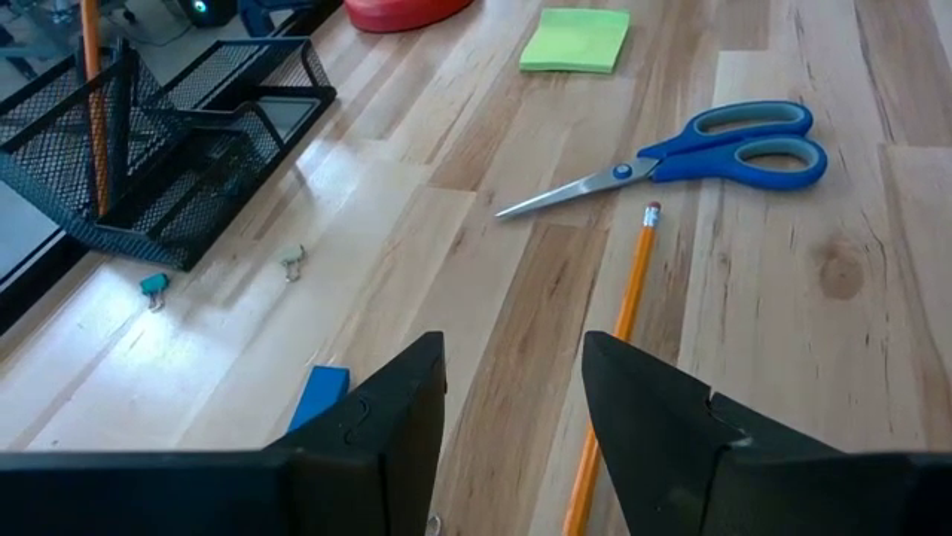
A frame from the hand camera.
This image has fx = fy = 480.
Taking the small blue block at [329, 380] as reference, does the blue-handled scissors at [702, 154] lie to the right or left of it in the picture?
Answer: Right.
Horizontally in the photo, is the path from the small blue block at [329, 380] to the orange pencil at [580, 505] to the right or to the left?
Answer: Right.
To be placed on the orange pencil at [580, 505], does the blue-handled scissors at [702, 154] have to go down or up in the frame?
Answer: Down.
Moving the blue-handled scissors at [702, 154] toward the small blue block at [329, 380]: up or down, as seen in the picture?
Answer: Down.
